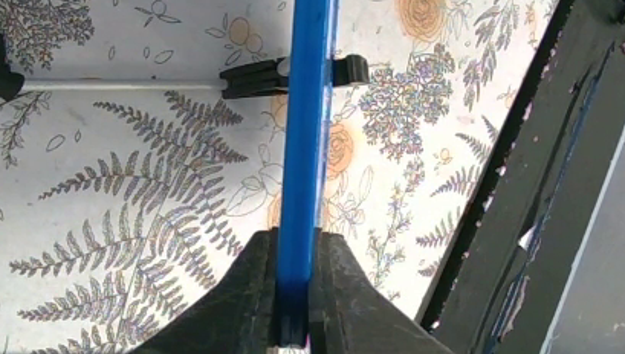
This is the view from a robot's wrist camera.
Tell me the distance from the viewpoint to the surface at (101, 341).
0.280m, roughly.

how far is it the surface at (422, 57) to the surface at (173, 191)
approx 0.177m

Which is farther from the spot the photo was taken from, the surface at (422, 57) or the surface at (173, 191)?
The surface at (422, 57), it's more distant.

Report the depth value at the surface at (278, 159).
It's 0.330m away.

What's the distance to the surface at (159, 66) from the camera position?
About 0.286m.

